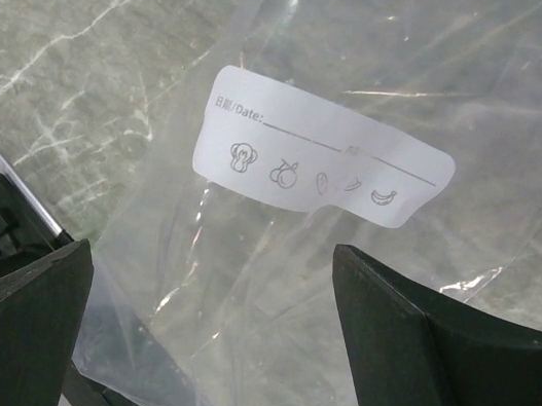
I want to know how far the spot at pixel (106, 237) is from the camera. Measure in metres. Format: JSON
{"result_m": 0.337}

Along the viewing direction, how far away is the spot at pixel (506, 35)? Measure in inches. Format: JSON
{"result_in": 8.6}

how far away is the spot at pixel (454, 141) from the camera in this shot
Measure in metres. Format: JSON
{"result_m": 0.237}

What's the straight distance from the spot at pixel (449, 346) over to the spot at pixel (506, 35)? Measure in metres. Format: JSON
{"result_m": 0.195}

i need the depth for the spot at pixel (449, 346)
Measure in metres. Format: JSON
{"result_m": 0.074}

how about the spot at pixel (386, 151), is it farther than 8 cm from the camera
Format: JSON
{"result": true}

